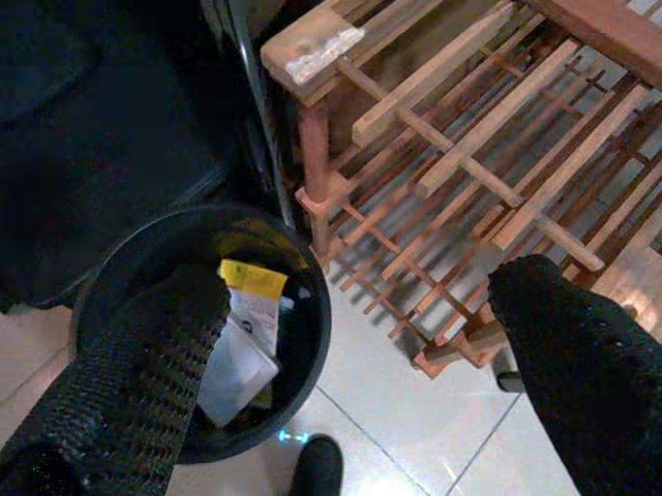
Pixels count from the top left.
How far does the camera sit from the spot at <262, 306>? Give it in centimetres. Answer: 51.2
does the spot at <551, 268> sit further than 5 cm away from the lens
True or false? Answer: true
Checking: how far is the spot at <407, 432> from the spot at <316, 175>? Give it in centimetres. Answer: 42.7
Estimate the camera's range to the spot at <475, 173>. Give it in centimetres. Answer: 23.2
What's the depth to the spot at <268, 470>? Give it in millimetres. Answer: 570
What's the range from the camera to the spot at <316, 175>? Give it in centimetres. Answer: 35.7
